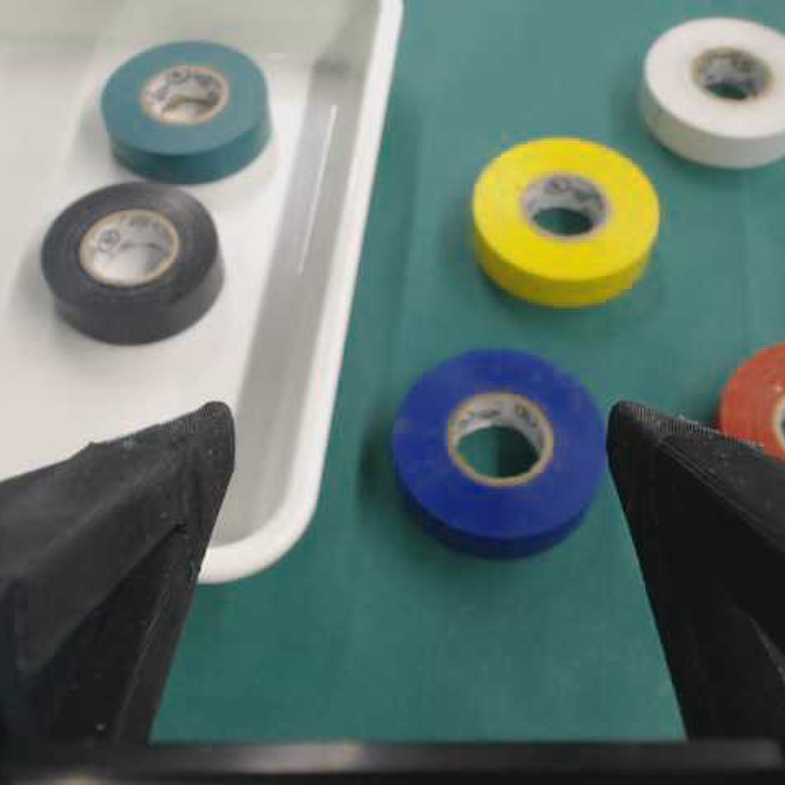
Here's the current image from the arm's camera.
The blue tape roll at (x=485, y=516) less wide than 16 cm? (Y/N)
Y
